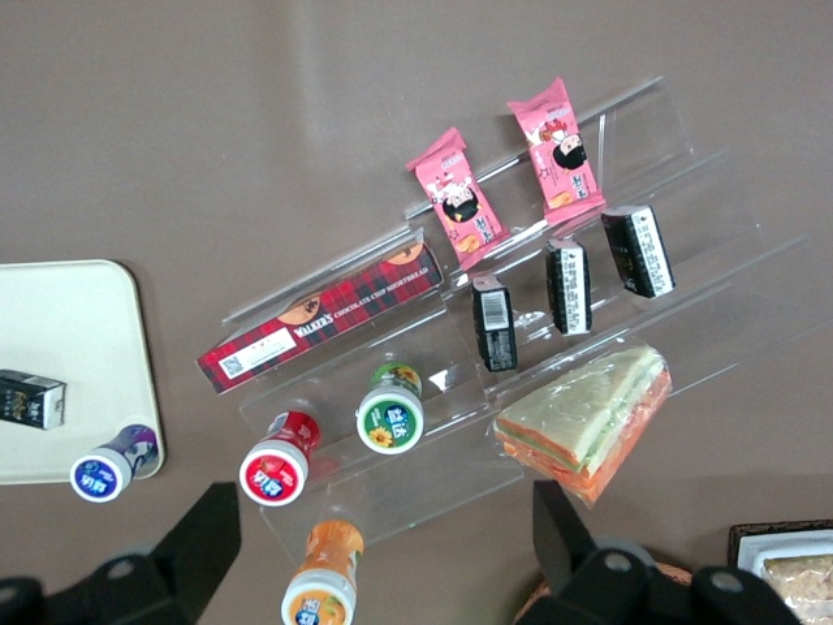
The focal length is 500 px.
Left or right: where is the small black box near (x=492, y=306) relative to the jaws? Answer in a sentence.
The small black box near (x=492, y=306) is positioned to the gripper's right.
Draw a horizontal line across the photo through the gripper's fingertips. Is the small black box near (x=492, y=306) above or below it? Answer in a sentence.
The small black box near (x=492, y=306) appears above the gripper's fingertips in the photo.
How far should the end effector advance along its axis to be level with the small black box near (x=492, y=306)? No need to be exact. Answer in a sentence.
The remaining forward travel before the fingers are even with the small black box near (x=492, y=306) is 26 centimeters.
